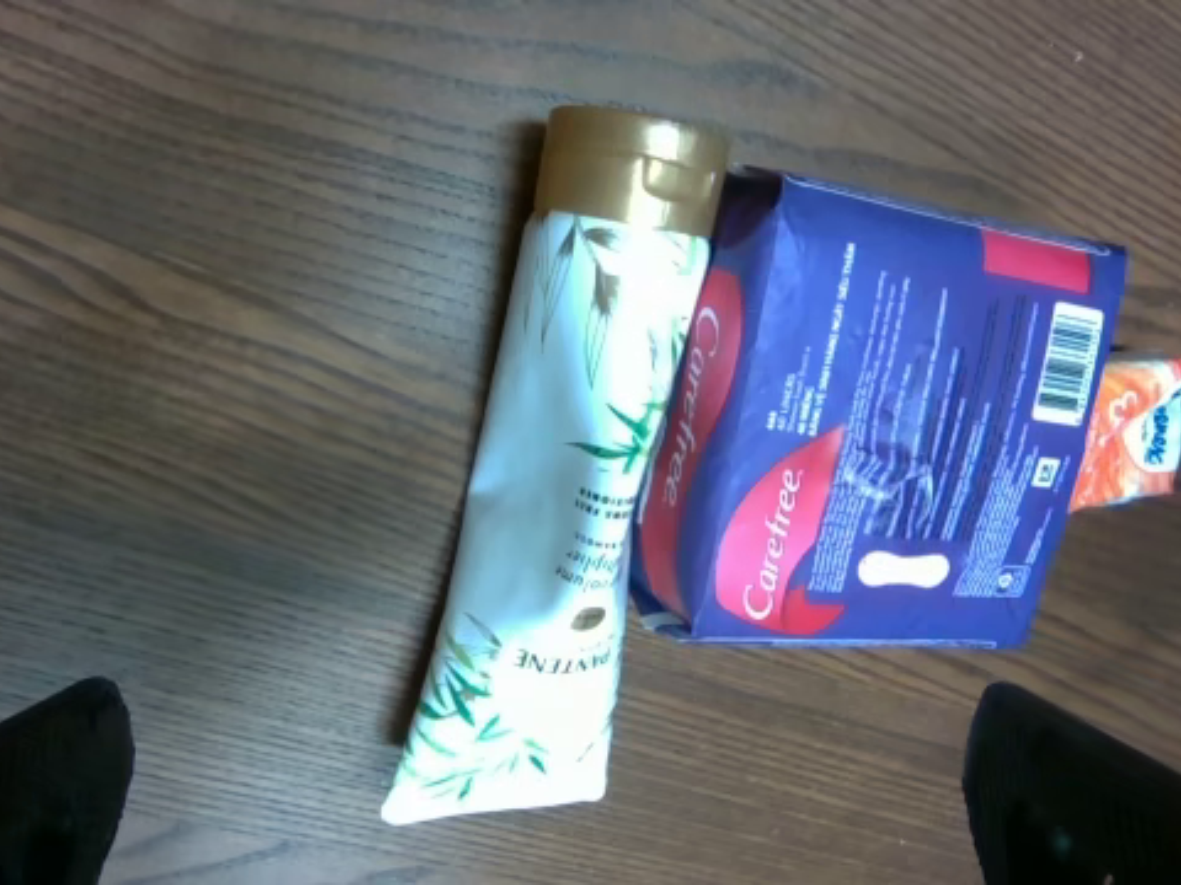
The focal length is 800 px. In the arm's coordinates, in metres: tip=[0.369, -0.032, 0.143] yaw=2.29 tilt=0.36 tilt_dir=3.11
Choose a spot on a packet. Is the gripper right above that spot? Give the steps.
Packet: at (854, 512)
Where the gripper would land: (410, 462)
Offset right in the image: about 0.110 m
Offset up in the image: about -0.006 m
Image right, in the arm's axes = (cos(yaw), sin(yaw)) = (cos(2.29), sin(2.29)) = (-0.659, 0.752)
Image up, in the arm's axes = (-sin(yaw), cos(yaw)) = (-0.752, -0.659)
Move = offset right * image right + offset up * image up = 0.110 * (-0.659, 0.752) + (-0.006) * (-0.752, -0.659) = (-0.068, 0.087) m
Target = tip + move = (0.369, -0.032) + (-0.068, 0.087) = (0.301, 0.055) m
Length of the move = sqrt((-0.068)^2 + 0.087^2) = 0.110 m
Lined up (within 0.02 m)? 0.110 >= 0.02, so no
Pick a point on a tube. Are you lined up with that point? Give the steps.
Tube: at (510, 736)
Where the gripper would land: (410, 462)
Offset right in the image: about 0.024 m
Offset up in the image: about -0.076 m
Image right, in the arm's axes = (cos(yaw), sin(yaw)) = (cos(2.29), sin(2.29)) = (-0.659, 0.752)
Image up, in the arm's axes = (-sin(yaw), cos(yaw)) = (-0.752, -0.659)
Move = offset right * image right + offset up * image up = 0.024 * (-0.659, 0.752) + (-0.076) * (-0.752, -0.659) = (0.041, 0.068) m
Target = tip + move = (0.369, -0.032) + (0.041, 0.068) = (0.410, 0.036) m
Length of the move = sqrt(0.041^2 + 0.068^2) = 0.079 m
Lined up (within 0.02 m)? 0.079 >= 0.02, so no
